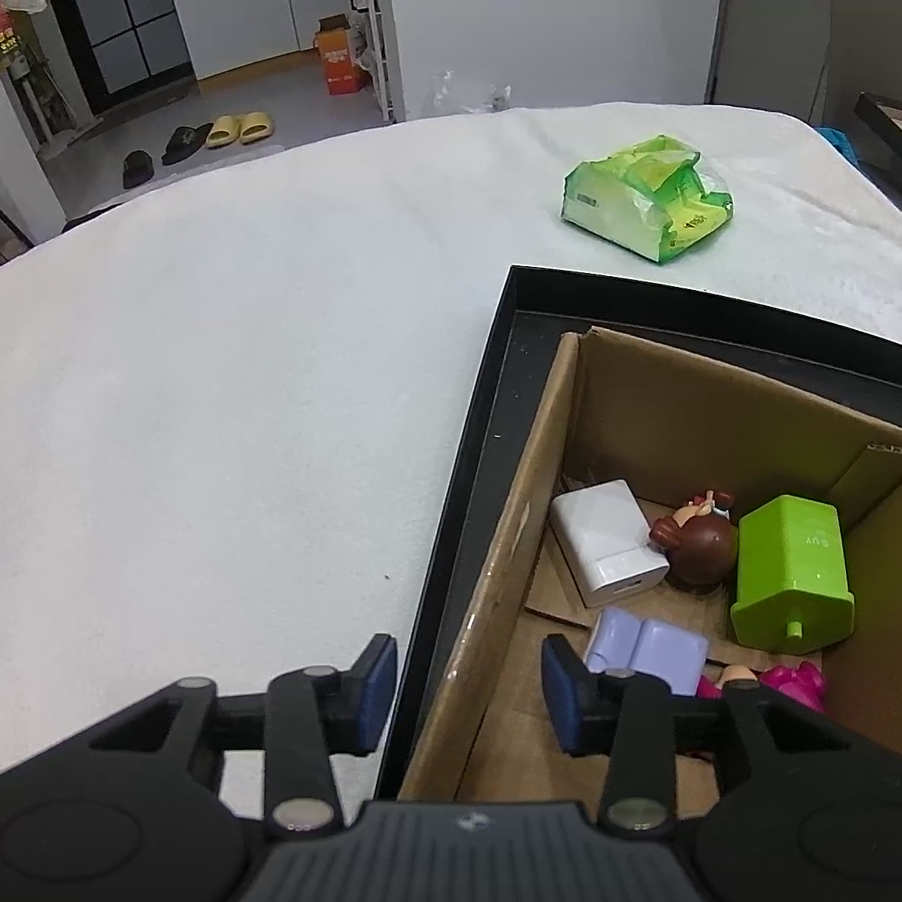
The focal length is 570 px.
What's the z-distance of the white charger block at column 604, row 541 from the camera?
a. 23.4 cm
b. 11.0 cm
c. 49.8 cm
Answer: a
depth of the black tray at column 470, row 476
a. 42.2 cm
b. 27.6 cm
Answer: b
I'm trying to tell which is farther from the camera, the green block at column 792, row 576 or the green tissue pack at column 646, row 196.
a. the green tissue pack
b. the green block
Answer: a
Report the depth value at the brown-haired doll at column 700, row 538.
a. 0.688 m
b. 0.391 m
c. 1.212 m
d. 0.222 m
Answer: d
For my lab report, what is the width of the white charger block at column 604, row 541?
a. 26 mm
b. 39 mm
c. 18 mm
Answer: b
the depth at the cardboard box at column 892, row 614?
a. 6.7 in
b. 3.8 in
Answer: a
